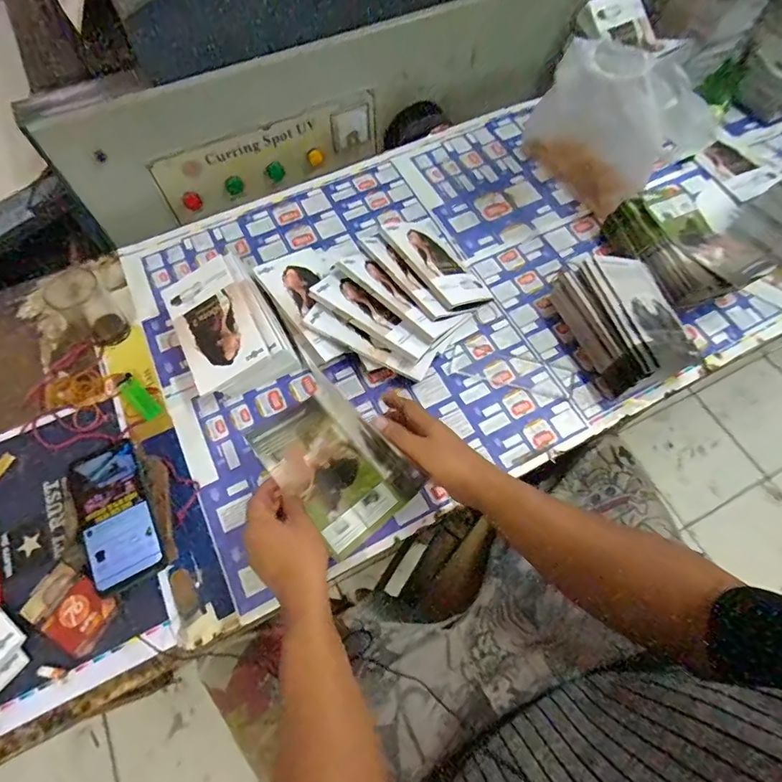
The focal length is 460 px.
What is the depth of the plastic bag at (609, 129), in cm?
67.2
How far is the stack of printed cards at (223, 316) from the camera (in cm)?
61.9
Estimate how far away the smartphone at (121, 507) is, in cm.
49.6
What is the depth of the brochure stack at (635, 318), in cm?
62.7
